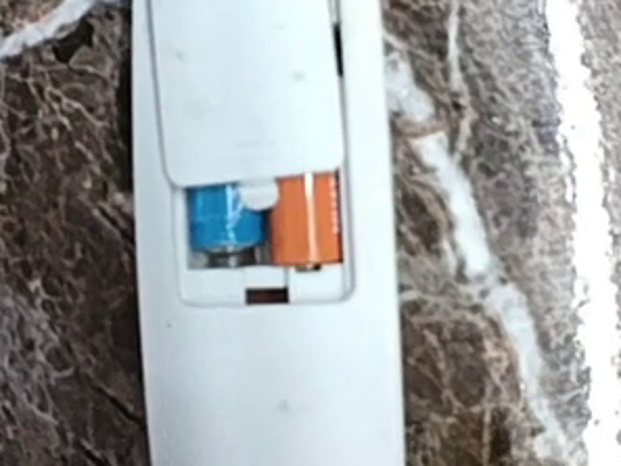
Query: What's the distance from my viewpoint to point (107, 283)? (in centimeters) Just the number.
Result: 11.8
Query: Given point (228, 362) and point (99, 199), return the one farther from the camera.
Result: point (99, 199)
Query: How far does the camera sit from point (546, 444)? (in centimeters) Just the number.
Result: 11.3
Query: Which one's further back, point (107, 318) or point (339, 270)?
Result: point (107, 318)
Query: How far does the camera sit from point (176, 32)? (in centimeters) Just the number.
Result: 9.3
